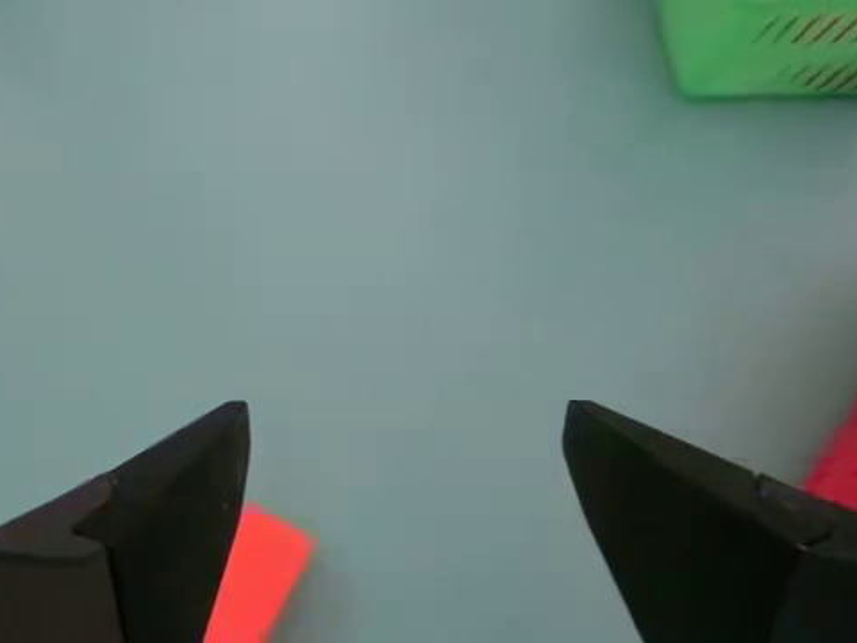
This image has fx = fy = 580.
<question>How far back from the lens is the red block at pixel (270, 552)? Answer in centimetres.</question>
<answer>16.4</answer>
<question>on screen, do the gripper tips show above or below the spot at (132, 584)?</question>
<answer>Above.</answer>
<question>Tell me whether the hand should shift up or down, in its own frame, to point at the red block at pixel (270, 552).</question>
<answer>down</answer>
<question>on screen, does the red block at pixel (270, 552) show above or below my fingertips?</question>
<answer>Below.</answer>
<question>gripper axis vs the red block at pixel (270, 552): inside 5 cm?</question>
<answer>No.</answer>
